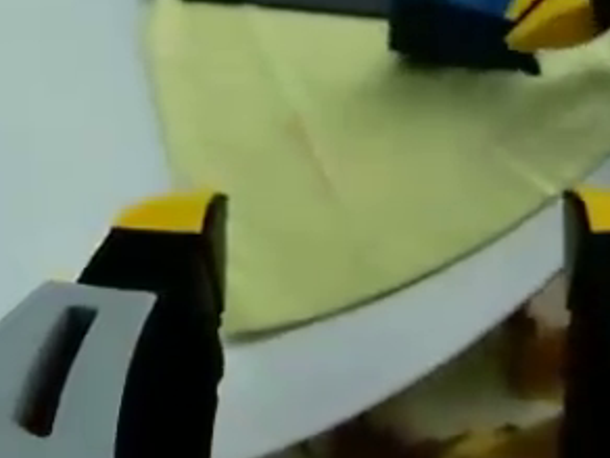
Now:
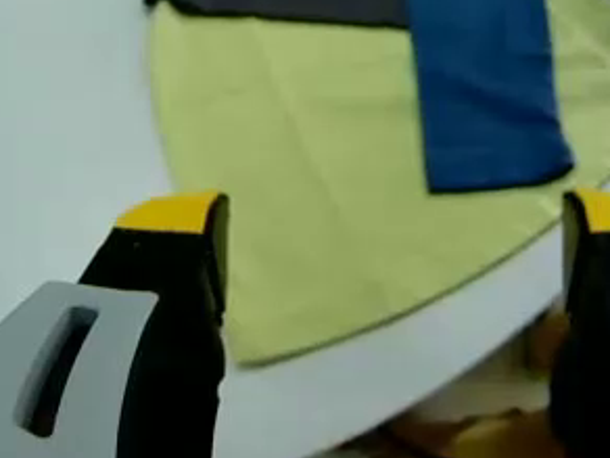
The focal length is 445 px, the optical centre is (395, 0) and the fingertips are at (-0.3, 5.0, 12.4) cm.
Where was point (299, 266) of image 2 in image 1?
[294, 239]
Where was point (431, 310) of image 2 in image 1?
[425, 285]
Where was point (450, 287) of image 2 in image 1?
[444, 262]
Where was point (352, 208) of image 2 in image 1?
[346, 184]
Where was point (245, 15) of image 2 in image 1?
[243, 2]
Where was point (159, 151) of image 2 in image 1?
[155, 126]
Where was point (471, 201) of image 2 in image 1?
[463, 180]
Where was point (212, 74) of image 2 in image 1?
[209, 54]
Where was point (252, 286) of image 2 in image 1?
[247, 259]
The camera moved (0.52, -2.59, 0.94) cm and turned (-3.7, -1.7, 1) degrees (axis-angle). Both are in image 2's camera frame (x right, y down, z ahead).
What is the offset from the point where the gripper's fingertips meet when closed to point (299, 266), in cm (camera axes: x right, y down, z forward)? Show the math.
Match in image 1: (294, 239)
Lens distortion: too large to triangulate
Depth ≈ 17.7 cm
Right of the camera ≈ -4.5 cm
Down from the camera ≈ 12.3 cm
Offset = (right, down, depth) − fingertips = (-4.5, 12.3, 17.7) − (-0.3, 5.0, 12.4) = (-4.2, 7.3, 5.3) cm
Is that point where the fingertips would close? no
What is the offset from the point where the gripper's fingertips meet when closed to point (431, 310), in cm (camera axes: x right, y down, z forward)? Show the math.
Match in image 1: (425, 285)
Lens distortion: too large to triangulate
Depth ≈ 17.1 cm
Right of the camera ≈ 1.7 cm
Down from the camera ≈ 14.5 cm
Offset = (right, down, depth) − fingertips = (1.7, 14.5, 17.1) − (-0.3, 5.0, 12.4) = (2.0, 9.5, 4.7) cm
Is that point where the fingertips would close? no
